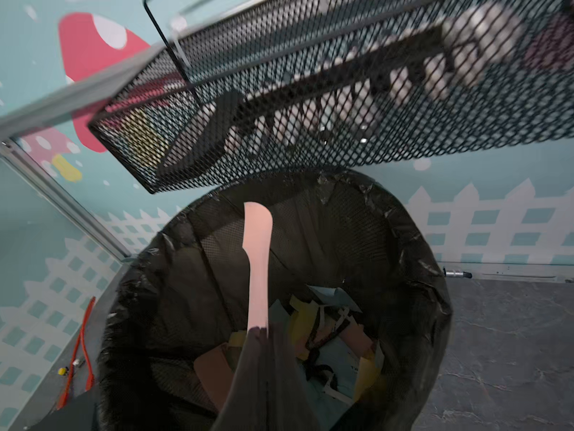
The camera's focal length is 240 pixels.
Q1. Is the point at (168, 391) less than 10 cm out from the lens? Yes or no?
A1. No

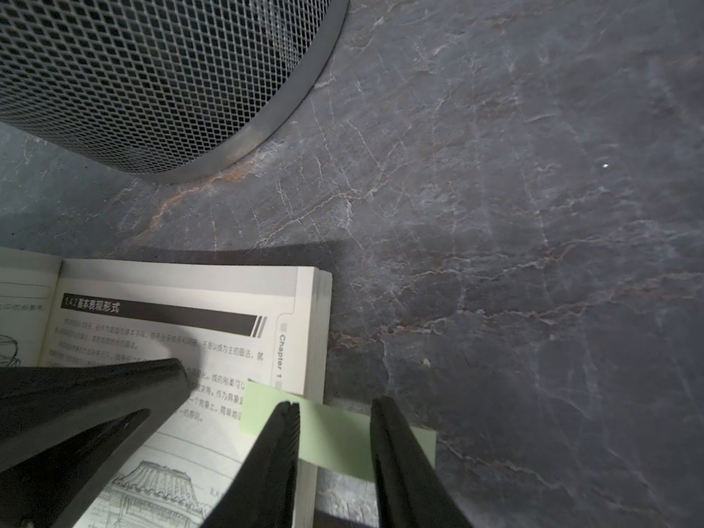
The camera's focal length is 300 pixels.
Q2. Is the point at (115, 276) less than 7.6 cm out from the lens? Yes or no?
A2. No

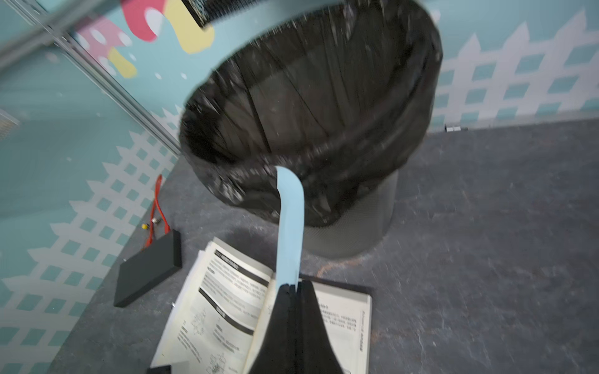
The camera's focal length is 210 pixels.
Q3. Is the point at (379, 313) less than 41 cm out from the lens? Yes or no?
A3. Yes

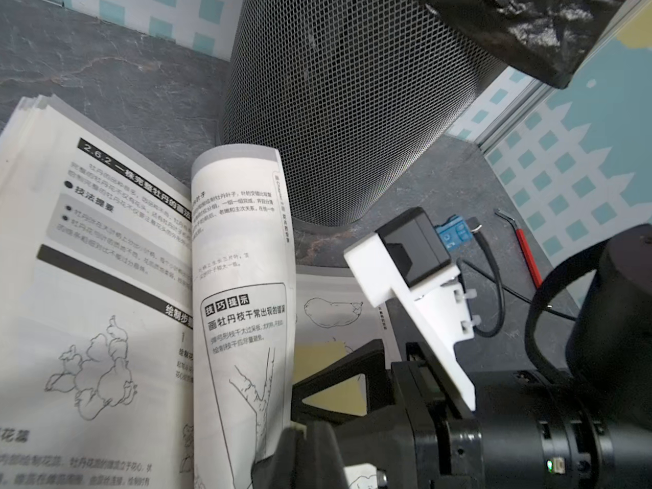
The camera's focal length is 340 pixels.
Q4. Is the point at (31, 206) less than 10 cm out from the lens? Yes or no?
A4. No

